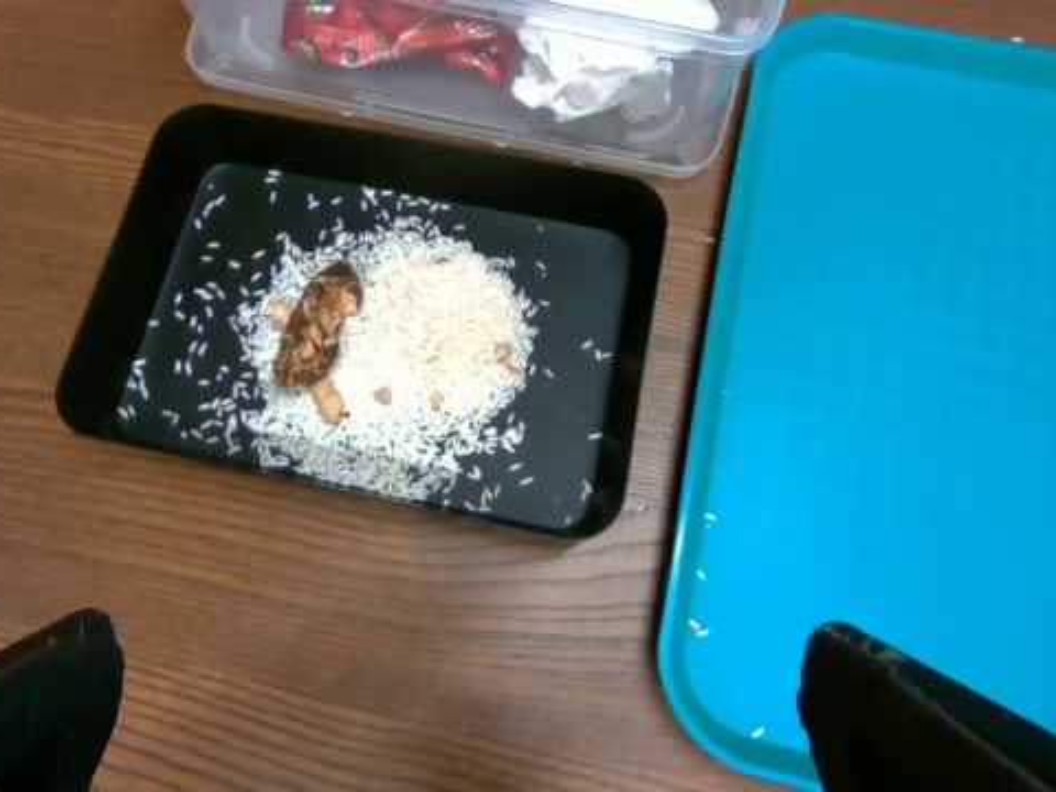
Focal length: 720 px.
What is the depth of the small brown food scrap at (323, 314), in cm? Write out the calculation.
Actual span ~ 7.0 cm
Edges: (291, 386), (346, 264)
Apparent span = sqrt((346 - 291)**2 + (386 - 264)**2) = 134 px
Distance = focal length * actual span / apparent span = 720 * 7.0 / 134 = 37.6 cm
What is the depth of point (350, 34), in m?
0.402
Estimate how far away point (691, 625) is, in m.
0.333
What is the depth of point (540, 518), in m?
0.349
